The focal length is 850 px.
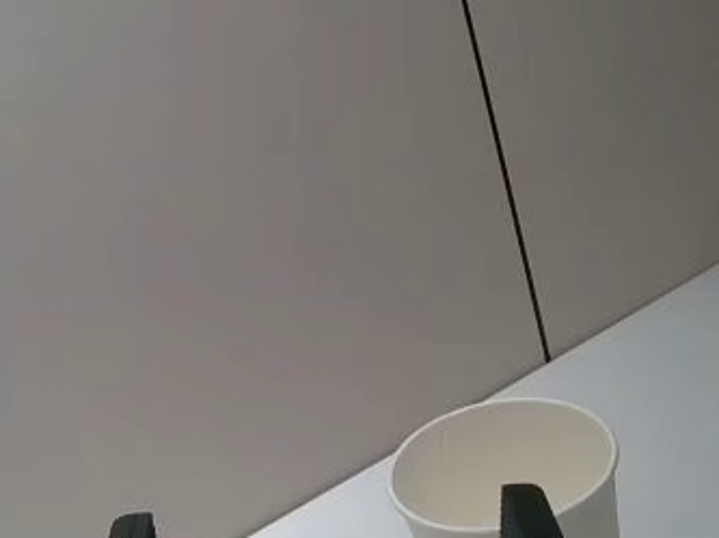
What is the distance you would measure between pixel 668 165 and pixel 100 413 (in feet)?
1.478

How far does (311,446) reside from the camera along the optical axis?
53.5 centimetres

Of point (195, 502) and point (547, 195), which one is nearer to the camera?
point (195, 502)

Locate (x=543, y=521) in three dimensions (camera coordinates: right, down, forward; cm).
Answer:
(3.6, 5.0, 17.4)

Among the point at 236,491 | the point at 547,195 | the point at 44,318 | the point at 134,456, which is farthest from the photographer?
the point at 547,195

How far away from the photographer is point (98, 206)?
1.453 ft

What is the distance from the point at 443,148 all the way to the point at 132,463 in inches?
10.71

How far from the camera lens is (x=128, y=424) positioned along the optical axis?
47.1cm

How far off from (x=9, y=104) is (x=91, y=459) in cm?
19.6

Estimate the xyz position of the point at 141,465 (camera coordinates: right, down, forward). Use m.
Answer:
(-0.124, 0.112, 0.479)

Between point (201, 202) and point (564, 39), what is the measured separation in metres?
0.281

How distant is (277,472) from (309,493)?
1.13 inches

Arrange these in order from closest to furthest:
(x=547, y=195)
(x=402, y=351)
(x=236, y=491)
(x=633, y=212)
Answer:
(x=236, y=491)
(x=402, y=351)
(x=547, y=195)
(x=633, y=212)

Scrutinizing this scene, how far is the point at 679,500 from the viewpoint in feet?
1.509

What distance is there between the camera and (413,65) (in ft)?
1.737

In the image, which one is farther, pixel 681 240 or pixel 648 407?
pixel 681 240

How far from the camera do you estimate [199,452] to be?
0.496m

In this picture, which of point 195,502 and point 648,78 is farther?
point 648,78

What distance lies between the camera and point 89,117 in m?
0.433

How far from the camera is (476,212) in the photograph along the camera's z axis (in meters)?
0.573

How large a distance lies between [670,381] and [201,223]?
1.037 feet

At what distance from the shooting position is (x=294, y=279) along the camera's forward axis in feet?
1.676

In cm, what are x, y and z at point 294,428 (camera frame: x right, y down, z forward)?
(-4.1, 9.8, 52.7)
